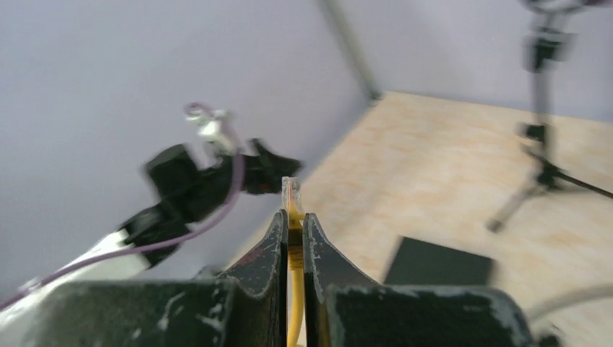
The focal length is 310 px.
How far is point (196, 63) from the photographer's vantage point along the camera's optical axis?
687 mm

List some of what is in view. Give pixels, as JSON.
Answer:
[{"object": "clear plug", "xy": [291, 189]}]

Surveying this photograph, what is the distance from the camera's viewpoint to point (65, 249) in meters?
0.658

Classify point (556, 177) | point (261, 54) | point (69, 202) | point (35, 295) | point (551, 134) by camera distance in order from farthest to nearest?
point (261, 54)
point (69, 202)
point (551, 134)
point (556, 177)
point (35, 295)

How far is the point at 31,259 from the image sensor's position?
62.9cm

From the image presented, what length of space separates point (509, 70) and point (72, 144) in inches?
34.67

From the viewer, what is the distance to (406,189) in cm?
68.0

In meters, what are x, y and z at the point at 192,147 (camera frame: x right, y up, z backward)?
(-0.271, 0.068, -0.741)

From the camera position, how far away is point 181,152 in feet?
1.419

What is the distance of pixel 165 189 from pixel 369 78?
72.8 cm

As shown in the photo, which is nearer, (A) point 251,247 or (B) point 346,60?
(A) point 251,247

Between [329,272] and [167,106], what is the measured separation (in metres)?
0.702

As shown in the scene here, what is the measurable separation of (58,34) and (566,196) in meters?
0.909

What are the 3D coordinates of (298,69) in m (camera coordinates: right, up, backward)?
(-0.021, 0.283, -0.836)

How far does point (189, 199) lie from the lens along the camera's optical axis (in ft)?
1.494

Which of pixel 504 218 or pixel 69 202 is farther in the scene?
pixel 69 202

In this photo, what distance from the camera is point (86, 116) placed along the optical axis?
604 mm

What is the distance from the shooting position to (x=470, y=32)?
2.039 feet
